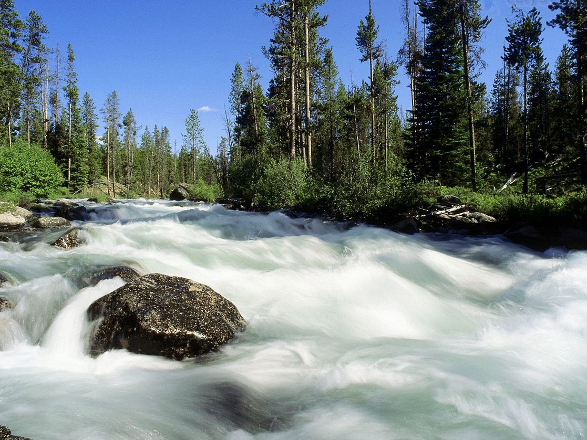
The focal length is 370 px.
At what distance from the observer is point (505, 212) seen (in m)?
14.0

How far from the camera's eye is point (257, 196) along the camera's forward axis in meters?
23.4

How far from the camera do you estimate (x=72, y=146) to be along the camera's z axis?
4785cm

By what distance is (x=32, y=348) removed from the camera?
4.93m

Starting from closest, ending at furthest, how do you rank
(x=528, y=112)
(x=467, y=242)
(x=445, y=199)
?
(x=467, y=242), (x=445, y=199), (x=528, y=112)

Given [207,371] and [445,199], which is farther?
[445,199]

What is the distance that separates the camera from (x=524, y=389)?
13.8ft

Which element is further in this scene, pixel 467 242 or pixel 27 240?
pixel 467 242

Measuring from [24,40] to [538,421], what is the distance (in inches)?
2322

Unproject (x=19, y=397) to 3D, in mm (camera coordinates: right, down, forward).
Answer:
(-2855, 1849, 3711)

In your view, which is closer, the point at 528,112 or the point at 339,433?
the point at 339,433

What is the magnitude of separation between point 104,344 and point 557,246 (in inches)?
495

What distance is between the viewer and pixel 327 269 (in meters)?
9.20

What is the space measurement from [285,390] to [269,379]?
0.87ft

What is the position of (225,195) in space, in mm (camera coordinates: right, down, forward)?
(-6666, -2410, 35558)

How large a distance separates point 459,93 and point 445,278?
15773 millimetres

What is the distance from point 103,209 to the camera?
23290 millimetres

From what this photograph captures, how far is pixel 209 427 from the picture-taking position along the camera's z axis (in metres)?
3.48

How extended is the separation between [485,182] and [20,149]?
35027 mm

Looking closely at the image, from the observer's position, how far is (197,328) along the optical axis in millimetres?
5033

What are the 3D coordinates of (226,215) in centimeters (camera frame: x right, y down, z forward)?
(-349, -23, 1906)

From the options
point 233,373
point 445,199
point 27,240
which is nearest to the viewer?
point 233,373

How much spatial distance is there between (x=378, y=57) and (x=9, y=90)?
113 feet
